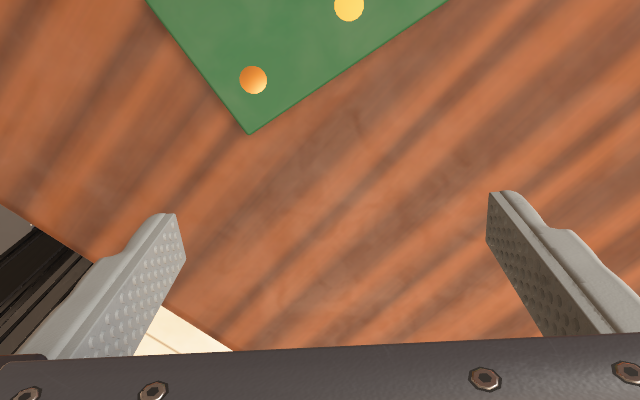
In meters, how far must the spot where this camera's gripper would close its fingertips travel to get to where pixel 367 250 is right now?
0.232

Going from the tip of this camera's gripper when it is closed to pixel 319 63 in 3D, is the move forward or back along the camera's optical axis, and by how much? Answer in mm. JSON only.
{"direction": "forward", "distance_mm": 156}

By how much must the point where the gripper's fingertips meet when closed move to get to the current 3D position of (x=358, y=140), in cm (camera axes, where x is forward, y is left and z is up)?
(18.5, -2.6, 5.6)

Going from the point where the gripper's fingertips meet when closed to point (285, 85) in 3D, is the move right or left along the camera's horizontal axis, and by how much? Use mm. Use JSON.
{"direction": "left", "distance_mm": 29}

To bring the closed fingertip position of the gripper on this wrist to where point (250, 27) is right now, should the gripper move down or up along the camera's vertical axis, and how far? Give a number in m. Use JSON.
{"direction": "up", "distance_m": 0.129}

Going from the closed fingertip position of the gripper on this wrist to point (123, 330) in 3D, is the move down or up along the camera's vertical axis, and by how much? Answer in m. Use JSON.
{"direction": "down", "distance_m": 0.025}

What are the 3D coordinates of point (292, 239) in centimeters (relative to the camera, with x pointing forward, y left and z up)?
(38.7, 2.4, -3.4)

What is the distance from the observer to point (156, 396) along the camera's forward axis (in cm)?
6.9

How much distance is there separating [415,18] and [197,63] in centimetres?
15.5

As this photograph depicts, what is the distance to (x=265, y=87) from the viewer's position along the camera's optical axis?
12.89 inches

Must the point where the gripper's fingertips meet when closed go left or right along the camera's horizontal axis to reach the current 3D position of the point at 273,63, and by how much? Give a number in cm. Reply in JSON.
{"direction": "left", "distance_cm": 3.7}

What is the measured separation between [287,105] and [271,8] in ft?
0.218

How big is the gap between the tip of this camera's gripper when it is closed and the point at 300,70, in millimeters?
189

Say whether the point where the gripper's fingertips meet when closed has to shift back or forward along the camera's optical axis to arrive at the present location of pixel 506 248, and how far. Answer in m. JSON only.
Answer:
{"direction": "back", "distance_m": 0.024}

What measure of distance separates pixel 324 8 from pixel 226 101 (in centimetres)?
9.6

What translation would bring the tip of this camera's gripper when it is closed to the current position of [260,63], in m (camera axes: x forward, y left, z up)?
(0.157, 0.046, 0.107)

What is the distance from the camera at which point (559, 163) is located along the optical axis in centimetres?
35.1

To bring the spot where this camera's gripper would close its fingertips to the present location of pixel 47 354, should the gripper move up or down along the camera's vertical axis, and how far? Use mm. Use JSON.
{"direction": "down", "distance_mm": 24}

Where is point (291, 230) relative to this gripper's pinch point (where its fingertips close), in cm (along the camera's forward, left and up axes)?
(22.0, 2.8, -1.6)

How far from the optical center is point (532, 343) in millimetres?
72
